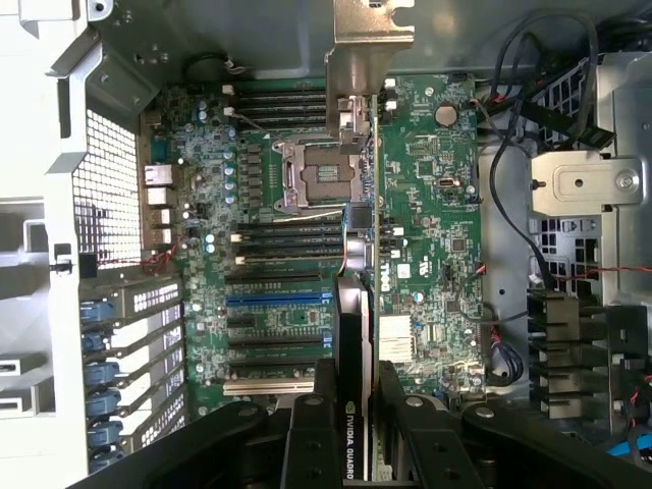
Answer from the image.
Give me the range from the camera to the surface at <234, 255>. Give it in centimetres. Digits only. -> 37.8
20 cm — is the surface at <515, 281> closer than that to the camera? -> no
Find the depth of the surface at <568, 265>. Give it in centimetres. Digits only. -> 34.8
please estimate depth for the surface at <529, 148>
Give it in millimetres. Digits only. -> 387
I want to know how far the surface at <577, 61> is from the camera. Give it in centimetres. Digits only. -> 32.5
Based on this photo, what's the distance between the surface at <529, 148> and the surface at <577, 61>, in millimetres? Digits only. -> 84
